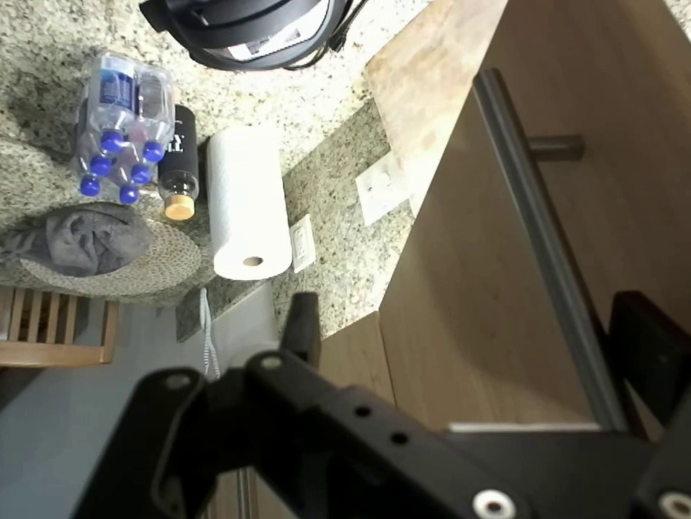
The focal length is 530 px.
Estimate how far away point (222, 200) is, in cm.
104.8
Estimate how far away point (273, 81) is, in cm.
101.8
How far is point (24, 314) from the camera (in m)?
1.545
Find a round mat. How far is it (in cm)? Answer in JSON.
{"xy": [181, 260], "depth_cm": 130.6}
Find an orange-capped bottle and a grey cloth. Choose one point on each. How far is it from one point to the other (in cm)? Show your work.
Orange-capped bottle: at (179, 162), depth ≈ 97.6 cm
Grey cloth: at (94, 241), depth ≈ 107.1 cm
Offset across the image ≈ 25.1 cm
Depth offset = 107.1 - 97.6 = 9.5 cm
Total distance = √(offset across the image² + depth offset²) = √(25.1² + 9.5²) = 26.8 cm
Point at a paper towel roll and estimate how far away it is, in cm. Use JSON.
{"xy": [247, 195], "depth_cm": 104.1}
